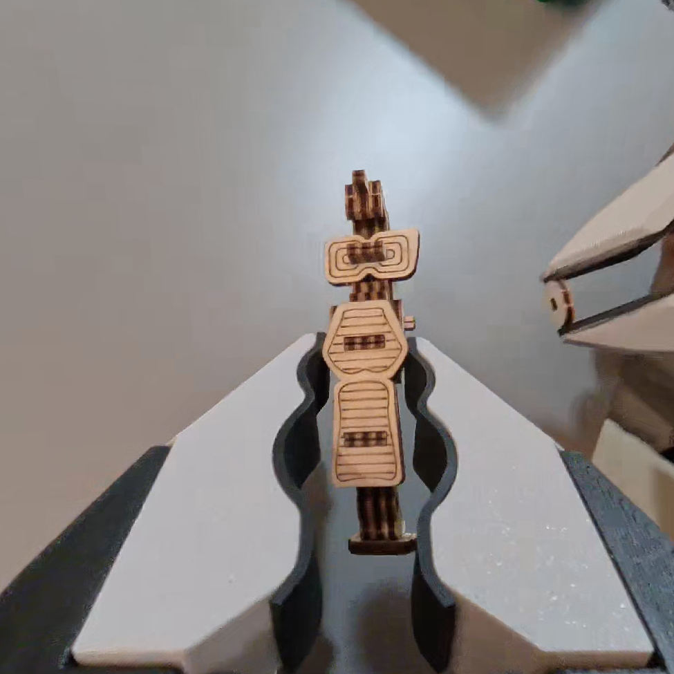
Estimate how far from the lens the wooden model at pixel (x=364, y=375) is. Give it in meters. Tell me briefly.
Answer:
The estimated depth of the wooden model at pixel (x=364, y=375) from the camera is 0.121m.
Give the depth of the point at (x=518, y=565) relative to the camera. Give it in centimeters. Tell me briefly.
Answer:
The point at (x=518, y=565) is at a depth of 7.0cm.
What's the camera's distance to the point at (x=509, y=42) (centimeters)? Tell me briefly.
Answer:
The point at (x=509, y=42) appears at a camera distance of 32.3cm.
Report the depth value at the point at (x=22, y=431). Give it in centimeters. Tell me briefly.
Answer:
In camera coordinates, the point at (x=22, y=431) has a depth of 14.4cm.
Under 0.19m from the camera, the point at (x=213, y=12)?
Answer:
nope
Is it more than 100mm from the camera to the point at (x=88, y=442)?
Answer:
yep
